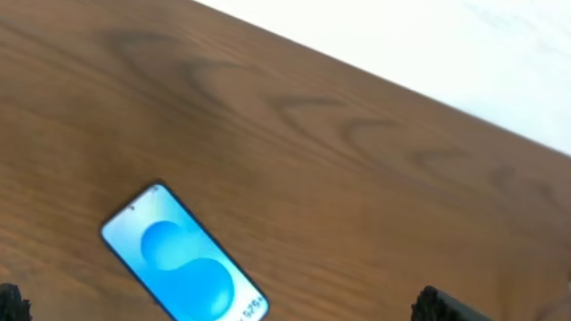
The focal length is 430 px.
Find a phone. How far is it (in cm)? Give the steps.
Location: (156, 237)
Edge pixels: (156, 299), (217, 244)
Apparent size = √((217 - 156)² + (299 - 244)²) = 82 px
Physical size ≈ 7.2 cm
Distance from the camera = focal length × physical size / apparent size = 430 × 7.2 / 82 = 37.8 cm
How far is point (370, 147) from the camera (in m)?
0.523
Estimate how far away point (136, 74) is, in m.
0.445
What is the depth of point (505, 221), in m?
0.565
